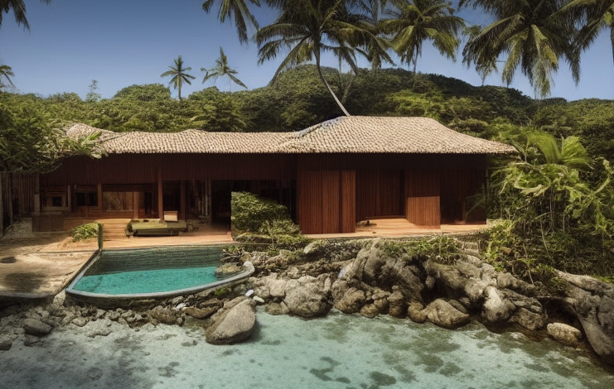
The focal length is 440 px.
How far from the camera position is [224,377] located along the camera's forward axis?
18.0 feet

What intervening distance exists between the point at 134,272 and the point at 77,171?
14.9 feet

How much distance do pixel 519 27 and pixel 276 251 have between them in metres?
13.2

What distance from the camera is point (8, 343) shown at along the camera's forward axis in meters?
6.02

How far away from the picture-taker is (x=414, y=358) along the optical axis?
6.14 metres

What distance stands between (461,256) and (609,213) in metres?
2.92

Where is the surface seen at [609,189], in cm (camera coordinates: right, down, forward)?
(604, -9, 889)

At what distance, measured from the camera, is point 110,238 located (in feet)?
38.6

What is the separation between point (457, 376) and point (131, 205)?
1217 cm

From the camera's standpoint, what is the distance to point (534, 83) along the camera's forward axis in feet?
48.5

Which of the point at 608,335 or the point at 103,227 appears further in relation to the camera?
the point at 103,227

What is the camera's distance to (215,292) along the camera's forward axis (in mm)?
8127

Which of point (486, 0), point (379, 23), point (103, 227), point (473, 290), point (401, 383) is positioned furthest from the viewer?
point (379, 23)

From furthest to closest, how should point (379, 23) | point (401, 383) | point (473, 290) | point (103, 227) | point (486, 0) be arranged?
point (379, 23) → point (486, 0) → point (103, 227) → point (473, 290) → point (401, 383)

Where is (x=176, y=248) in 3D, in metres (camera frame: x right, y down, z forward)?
(-3.14, 1.31, 10.76)

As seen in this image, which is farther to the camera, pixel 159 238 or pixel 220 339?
pixel 159 238

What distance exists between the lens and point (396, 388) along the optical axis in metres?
5.31

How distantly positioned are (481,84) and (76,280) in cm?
2219

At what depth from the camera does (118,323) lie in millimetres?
7057

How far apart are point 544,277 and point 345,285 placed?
3664mm

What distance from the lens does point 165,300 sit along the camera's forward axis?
7.77m

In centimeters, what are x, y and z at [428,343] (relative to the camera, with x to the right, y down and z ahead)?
(183, 224, 673)

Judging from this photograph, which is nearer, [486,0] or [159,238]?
[159,238]
